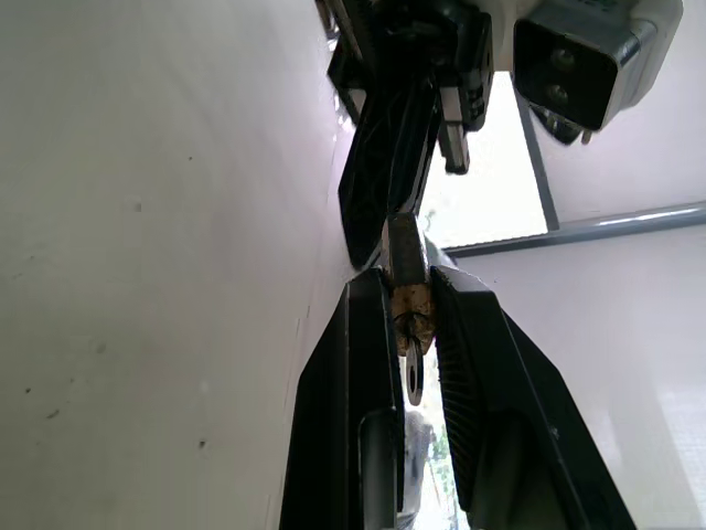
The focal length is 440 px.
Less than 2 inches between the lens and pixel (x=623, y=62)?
no
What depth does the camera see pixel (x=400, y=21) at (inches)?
about 5.4 inches
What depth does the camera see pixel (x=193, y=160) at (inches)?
about 9.7 inches
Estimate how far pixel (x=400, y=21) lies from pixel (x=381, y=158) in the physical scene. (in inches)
about 1.8 inches
